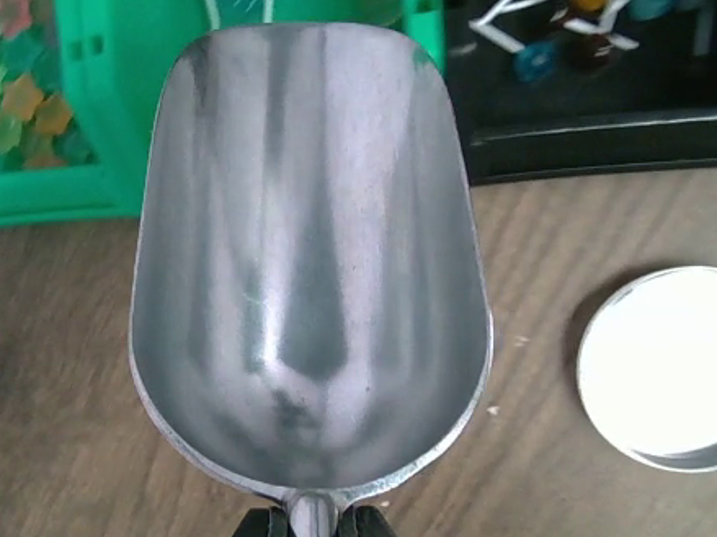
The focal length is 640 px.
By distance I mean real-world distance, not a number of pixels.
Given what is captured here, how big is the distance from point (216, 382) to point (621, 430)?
236 millimetres

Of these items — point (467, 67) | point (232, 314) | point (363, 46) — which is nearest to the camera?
point (232, 314)

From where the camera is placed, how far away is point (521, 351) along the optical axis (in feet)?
0.955

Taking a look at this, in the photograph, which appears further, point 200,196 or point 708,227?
point 708,227

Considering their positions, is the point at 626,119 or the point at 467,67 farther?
the point at 626,119

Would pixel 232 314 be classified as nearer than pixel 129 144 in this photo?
Yes

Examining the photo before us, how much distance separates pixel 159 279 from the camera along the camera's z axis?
104mm

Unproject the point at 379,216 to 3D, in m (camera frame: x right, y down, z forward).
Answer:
(0.004, -0.009, 0.118)

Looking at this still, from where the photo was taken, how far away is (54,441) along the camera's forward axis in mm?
319

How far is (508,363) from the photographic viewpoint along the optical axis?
29.2cm

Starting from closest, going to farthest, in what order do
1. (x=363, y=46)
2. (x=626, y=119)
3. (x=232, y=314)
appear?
(x=232, y=314), (x=363, y=46), (x=626, y=119)

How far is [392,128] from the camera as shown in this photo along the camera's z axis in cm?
12.8

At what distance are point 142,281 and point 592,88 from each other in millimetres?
231

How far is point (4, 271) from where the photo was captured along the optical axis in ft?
1.039

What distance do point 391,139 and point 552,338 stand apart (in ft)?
0.622

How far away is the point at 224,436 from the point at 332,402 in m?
0.018

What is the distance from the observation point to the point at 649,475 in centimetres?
28.9

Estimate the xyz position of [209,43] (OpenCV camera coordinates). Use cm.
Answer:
(-3.1, -4.7, 13.5)

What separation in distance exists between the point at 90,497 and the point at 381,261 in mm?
279

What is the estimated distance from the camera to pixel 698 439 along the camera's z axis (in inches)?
11.15

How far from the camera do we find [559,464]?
0.959ft

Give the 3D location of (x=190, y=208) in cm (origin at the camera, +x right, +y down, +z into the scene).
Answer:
(-3.0, -1.1, 11.4)

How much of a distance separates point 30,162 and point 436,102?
0.249m
